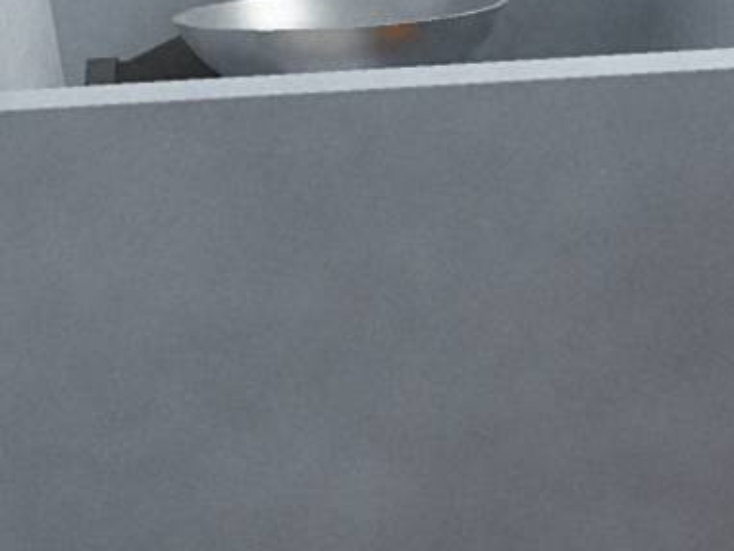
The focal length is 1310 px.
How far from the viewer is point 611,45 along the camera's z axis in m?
0.646

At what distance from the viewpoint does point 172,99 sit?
0.202 metres

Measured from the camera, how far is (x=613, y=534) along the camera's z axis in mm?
269

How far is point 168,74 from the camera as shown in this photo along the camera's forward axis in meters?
0.569

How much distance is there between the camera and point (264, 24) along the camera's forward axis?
22.13 inches

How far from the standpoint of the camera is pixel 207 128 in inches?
8.08

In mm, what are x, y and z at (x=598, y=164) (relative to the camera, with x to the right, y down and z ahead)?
(37, -18, 214)

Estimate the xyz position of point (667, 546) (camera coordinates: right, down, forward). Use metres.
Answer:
(0.061, 0.055, 0.272)

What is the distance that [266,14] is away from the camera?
1.851 ft

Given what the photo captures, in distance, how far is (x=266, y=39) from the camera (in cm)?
46.0

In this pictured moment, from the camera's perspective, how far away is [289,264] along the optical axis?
223 mm
